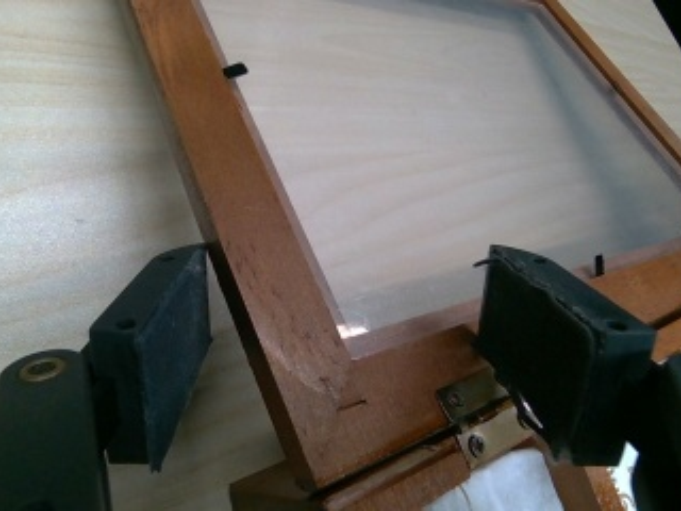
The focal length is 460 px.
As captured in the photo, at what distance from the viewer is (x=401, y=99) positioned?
203 mm

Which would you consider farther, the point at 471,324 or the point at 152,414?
the point at 471,324

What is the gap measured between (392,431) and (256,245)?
44 mm

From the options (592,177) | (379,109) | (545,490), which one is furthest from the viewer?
(592,177)

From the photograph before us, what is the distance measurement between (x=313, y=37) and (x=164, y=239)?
11.2 cm

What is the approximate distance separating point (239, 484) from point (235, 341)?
35 millimetres

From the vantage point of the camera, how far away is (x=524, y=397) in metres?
0.087

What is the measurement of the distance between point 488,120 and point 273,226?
0.566 feet

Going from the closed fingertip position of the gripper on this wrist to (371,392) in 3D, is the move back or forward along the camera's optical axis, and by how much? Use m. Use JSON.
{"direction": "back", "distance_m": 0.027}

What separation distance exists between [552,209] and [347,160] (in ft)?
0.388

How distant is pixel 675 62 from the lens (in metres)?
0.424

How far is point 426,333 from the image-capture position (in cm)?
9.3

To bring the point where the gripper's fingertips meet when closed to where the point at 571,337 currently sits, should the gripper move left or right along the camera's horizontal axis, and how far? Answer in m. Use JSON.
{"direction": "right", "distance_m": 0.033}

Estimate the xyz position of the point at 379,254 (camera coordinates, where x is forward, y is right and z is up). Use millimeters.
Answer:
(164, 14, 0)

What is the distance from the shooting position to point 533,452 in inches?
4.26

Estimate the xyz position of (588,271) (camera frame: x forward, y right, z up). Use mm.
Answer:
(141, 73, -5)

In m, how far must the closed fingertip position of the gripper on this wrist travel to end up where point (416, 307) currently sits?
0.057

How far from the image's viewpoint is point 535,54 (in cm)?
28.7

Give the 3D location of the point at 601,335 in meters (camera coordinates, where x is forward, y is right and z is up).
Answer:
(0.067, 0.036, -0.011)

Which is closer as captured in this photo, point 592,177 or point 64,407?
point 64,407

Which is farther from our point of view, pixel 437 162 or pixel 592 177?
pixel 592 177

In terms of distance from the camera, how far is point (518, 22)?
29.2 centimetres

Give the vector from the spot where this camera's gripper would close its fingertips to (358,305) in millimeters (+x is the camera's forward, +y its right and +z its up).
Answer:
(37, 4, -9)

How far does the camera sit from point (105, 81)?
0.432 ft

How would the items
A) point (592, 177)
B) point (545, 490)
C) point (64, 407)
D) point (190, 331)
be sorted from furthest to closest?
point (592, 177) > point (545, 490) > point (190, 331) > point (64, 407)

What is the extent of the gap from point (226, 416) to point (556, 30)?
0.274 meters

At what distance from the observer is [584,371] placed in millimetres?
69
